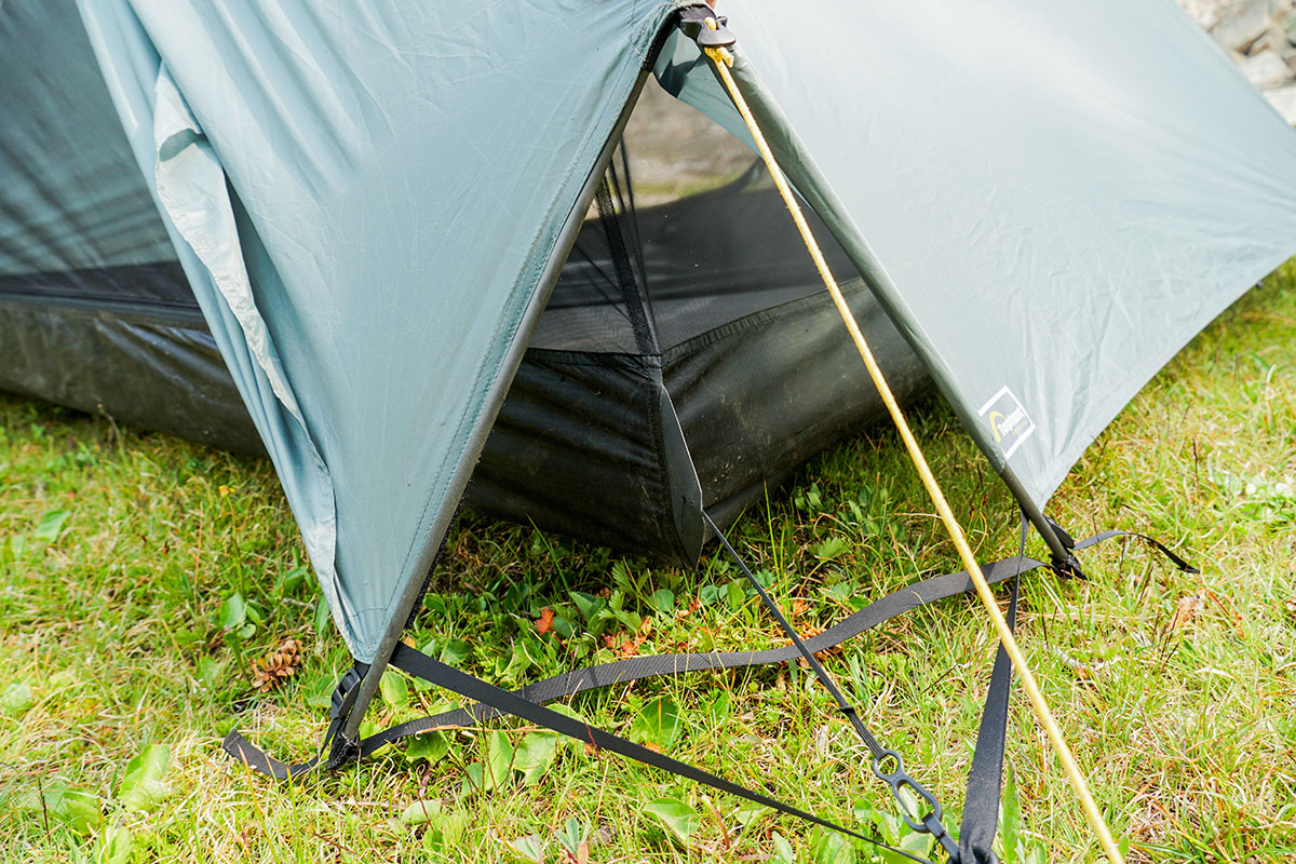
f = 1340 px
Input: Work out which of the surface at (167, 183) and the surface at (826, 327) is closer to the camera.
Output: surface at (167, 183)
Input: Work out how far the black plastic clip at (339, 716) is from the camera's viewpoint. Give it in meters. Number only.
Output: 0.753
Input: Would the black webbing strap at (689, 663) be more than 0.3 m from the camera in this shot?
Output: yes
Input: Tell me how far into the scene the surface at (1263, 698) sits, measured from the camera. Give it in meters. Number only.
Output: 0.751
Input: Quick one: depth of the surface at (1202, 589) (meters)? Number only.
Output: 0.832
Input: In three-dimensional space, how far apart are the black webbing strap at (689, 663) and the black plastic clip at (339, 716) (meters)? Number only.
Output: 0.203
